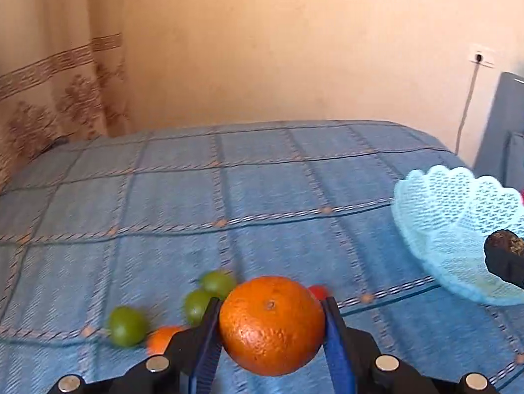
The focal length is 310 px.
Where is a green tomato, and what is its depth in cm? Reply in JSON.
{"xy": [196, 301], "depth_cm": 23.4}
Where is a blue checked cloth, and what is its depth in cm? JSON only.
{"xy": [100, 225], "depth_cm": 31.9}
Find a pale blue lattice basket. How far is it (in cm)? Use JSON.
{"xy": [447, 212], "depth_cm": 35.0}
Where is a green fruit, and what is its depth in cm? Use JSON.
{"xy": [128, 326], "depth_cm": 20.7}
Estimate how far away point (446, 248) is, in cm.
31.3
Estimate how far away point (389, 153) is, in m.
0.481
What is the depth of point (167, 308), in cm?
25.3
